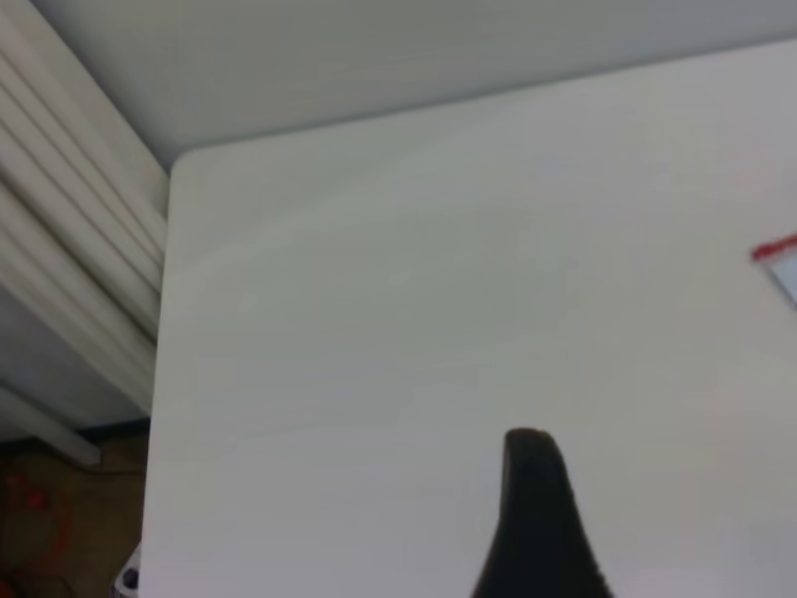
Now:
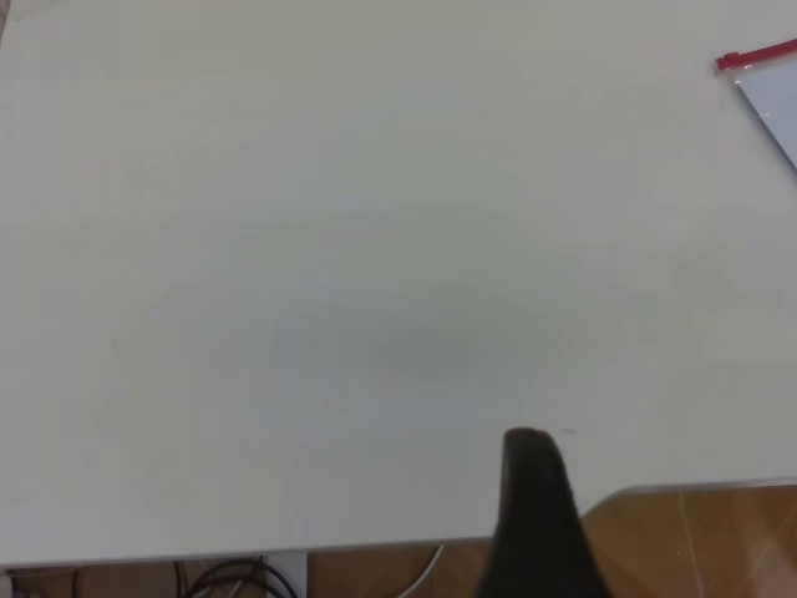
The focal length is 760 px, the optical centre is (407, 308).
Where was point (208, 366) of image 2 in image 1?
[365, 576]
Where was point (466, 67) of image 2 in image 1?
[537, 287]
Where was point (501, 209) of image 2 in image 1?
[583, 414]
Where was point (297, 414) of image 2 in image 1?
out of view
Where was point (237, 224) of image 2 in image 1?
[370, 448]
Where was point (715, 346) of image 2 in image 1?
[779, 525]
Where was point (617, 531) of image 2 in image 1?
out of view
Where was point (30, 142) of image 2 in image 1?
[202, 392]
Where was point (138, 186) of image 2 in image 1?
[290, 421]
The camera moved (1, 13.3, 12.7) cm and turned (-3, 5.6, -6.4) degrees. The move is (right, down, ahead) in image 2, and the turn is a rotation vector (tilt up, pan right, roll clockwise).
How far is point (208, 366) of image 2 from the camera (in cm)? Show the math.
Match in image 1: (365, 576)
Lens distortion: small
With the camera's turn undone = (365, 576) rotated by (3, -5.6, 6.4) degrees = (264, 525)
Disparity in y = 525 - 366 = 159 px
Pixels from centre = 525 - 308 = 217 px
Depth = (focal length · move down - pixels from centre · move ahead) / disparity = (760 · 13.3 - 217 · 12.7) / 159 = (10108 - 2755.9) / 159 = 7352.1 / 159 = 46.2 cm
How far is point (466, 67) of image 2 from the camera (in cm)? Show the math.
Match in image 1: (537, 287)
Lens distortion: small
With the camera's turn undone = (537, 287) rotated by (3, -5.6, 6.4) degrees = (466, 258)
Disparity in y = 258 - 67 = 191 px
Pixels from centre = 258 - 308 = -50 px
Depth = (focal length · move down - pixels from centre · move ahead) / disparity = (760 · 13.3 - (-50) · 12.7) / 191 = (10108 - (-635)) / 191 = 10743 / 191 = 56.2 cm
